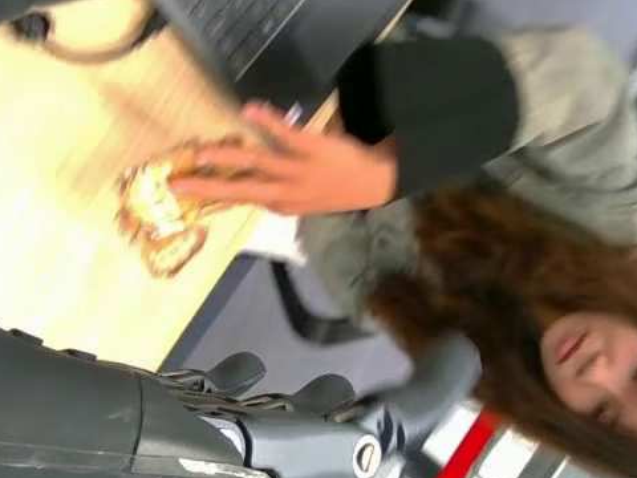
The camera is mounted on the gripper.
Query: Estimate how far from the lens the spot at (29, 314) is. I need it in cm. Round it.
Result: 46 cm.
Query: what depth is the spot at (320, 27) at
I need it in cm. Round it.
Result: Roughly 53 cm.
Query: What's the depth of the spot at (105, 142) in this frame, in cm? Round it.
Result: Somewhere near 45 cm.
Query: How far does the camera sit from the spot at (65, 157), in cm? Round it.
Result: Maybe 43 cm.
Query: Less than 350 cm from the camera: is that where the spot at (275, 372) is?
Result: yep
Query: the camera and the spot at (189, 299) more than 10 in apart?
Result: yep
